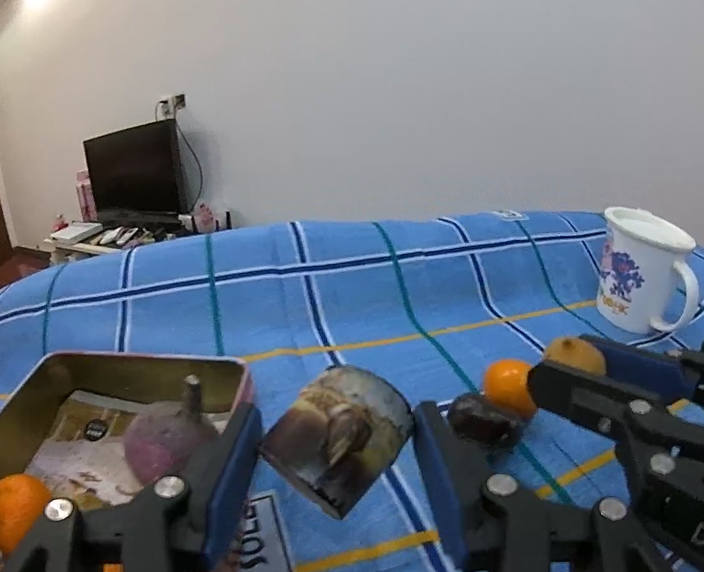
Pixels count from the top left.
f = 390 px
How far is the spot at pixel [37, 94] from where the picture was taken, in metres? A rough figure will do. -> It's about 1.93 metres away.
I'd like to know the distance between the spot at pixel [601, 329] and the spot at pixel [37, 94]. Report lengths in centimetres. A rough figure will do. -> 341 centimetres
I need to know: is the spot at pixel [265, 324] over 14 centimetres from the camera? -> yes
